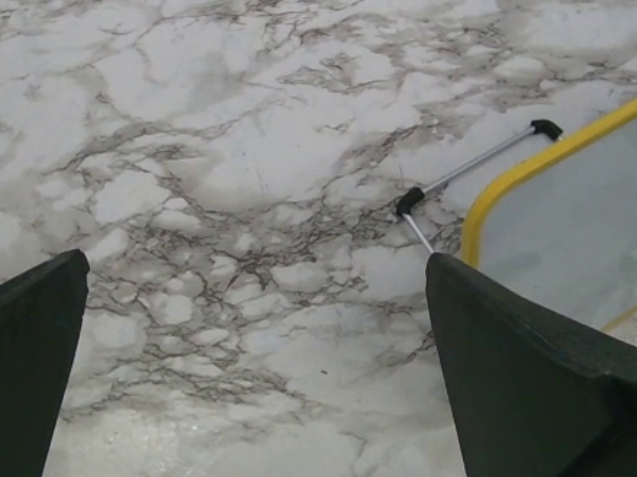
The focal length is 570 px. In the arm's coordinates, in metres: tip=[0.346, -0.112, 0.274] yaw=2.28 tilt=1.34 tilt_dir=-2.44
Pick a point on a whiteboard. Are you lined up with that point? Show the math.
Whiteboard: at (604, 229)
Spot straight below the gripper: (267, 396)
Offset right in the image: about 0.166 m
Offset up in the image: about 0.059 m
Image right, in the arm's axes = (cos(yaw), sin(yaw)) = (cos(2.28), sin(2.28)) = (-0.651, 0.759)
Image up, in the arm's axes = (-sin(yaw), cos(yaw)) = (-0.759, -0.651)
Move = offset right * image right + offset up * image up = 0.166 * (-0.651, 0.759) + 0.059 * (-0.759, -0.651) = (-0.153, 0.088) m
Target = tip + move = (0.346, -0.112) + (-0.153, 0.088) = (0.193, -0.024) m
Length of the move = sqrt((-0.153)^2 + 0.088^2) = 0.177 m
Lined up (within 0.02 m)? 0.177 >= 0.02, so no
